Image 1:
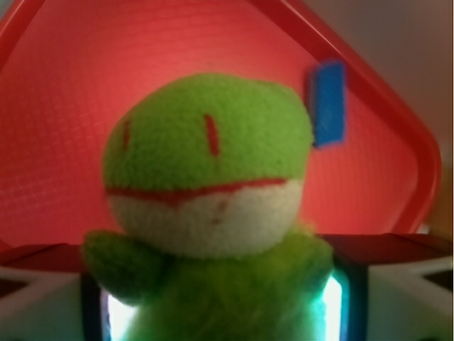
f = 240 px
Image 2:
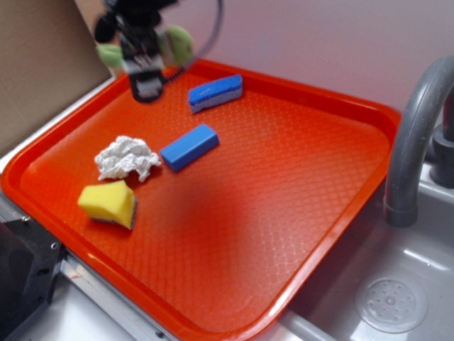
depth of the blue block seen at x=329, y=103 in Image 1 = 21 cm.
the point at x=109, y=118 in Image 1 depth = 18 cm.
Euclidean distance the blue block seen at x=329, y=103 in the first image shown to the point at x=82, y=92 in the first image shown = 21 cm.
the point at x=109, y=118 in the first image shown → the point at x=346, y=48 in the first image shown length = 21 cm.
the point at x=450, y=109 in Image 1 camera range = 23 cm.
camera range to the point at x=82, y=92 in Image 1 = 18 cm.
